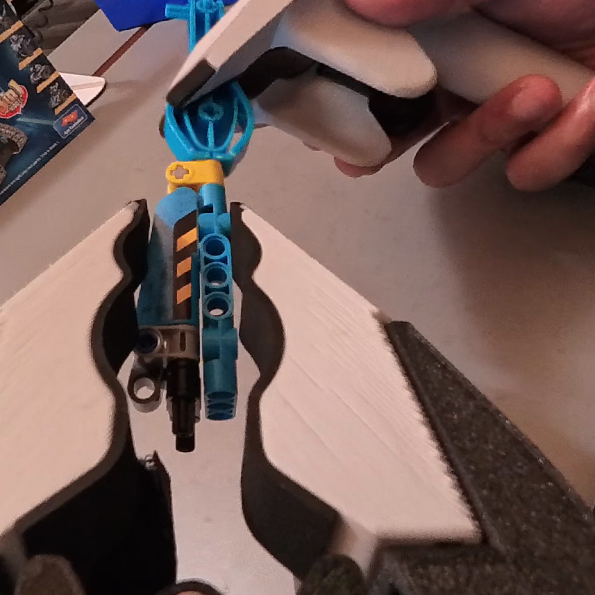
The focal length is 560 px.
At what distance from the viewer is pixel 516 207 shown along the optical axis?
0.264m

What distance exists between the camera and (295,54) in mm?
199

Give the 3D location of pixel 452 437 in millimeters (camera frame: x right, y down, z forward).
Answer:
(19, 18, 81)

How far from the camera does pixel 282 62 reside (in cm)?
19.5

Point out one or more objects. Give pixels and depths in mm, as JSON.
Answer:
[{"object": "blue-and-yellow brick arm assembly", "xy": [191, 290], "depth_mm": 127}]

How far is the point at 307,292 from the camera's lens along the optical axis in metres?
0.104

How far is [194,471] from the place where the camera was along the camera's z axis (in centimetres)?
22.9

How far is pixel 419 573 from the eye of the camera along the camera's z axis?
0.214 feet

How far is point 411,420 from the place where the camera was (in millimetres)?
82

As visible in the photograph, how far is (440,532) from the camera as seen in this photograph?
69mm
